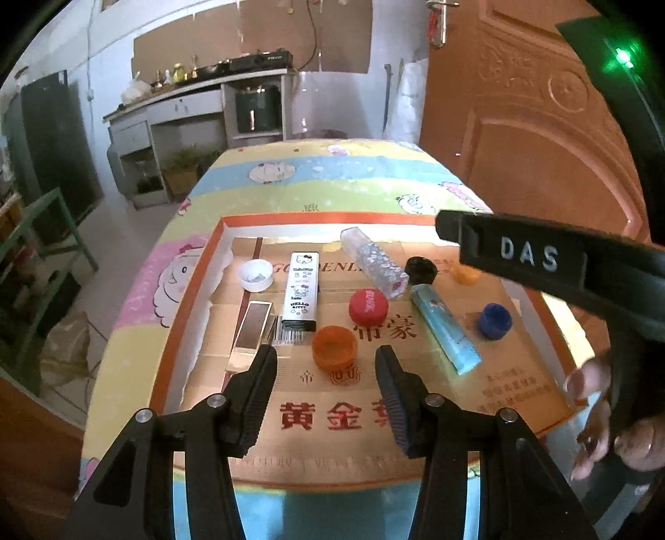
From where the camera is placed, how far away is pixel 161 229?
1257 mm

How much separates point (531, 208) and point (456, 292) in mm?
411

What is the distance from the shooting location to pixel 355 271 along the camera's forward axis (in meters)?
0.234

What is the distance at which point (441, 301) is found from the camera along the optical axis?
19.2 cm

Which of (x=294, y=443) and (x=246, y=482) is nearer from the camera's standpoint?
(x=246, y=482)

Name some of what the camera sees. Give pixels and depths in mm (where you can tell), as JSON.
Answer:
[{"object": "Hello Kitty box", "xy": [301, 291], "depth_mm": 199}, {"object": "white cap", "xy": [255, 275], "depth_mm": 213}, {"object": "blue cap", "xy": [495, 320], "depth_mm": 177}, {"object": "brown-faced flat box", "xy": [251, 327], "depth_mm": 166}, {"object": "clear glitter box", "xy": [373, 261]}, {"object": "shallow orange-rimmed tray", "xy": [291, 218], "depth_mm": 249}]

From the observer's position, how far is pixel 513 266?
0.062m

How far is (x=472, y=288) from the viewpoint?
220 mm

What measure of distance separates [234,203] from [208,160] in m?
1.329

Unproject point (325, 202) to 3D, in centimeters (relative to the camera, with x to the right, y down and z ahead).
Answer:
(-0.4, -10.8, 32.7)

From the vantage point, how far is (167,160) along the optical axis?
129.4cm

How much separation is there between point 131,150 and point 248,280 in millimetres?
1698

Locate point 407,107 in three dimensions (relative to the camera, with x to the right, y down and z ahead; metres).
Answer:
(0.395, -0.890, 1.023)

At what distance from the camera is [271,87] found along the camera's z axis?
1111mm

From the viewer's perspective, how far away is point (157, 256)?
0.257m

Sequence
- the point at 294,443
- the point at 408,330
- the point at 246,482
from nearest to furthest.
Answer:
the point at 246,482 → the point at 294,443 → the point at 408,330

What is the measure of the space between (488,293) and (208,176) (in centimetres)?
49.6

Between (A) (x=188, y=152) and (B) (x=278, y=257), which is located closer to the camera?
(B) (x=278, y=257)
